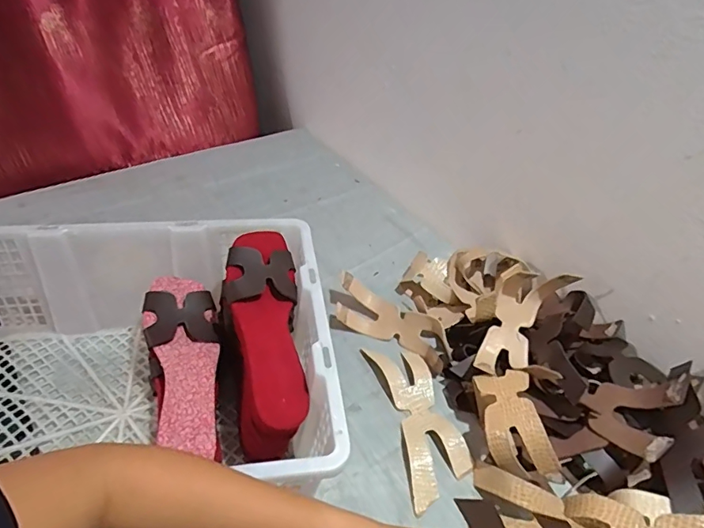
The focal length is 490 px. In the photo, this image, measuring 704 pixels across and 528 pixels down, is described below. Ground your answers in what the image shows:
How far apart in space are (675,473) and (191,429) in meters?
0.515

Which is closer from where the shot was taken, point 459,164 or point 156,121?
point 459,164

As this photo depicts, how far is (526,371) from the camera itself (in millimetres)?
593

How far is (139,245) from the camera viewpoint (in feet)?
2.025

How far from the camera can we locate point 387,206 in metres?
0.956

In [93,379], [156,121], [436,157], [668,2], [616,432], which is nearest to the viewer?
[668,2]

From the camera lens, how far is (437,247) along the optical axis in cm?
87.7

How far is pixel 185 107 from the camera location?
3.432 feet

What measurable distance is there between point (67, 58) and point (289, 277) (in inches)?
26.77

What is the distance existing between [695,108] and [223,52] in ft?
2.900

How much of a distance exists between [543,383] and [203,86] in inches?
34.87

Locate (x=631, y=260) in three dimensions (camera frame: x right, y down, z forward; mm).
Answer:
(356, -5, 624)

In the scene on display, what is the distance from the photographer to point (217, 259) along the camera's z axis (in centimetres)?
64.8

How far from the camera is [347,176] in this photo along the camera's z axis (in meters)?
1.011

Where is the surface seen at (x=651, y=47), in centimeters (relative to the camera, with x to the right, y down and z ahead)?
(31.7, -23.0, 51.9)

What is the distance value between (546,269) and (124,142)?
84.6 cm

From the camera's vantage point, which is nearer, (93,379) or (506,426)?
(506,426)

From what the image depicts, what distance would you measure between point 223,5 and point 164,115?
257mm

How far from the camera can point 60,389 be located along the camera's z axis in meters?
0.614

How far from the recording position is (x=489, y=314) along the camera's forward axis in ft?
2.175

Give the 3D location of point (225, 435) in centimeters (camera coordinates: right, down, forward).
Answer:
(-15.2, 20.7, 58.8)

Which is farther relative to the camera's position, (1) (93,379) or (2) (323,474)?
(1) (93,379)

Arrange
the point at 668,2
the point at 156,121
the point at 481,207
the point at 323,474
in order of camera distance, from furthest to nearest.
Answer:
the point at 156,121 → the point at 481,207 → the point at 668,2 → the point at 323,474
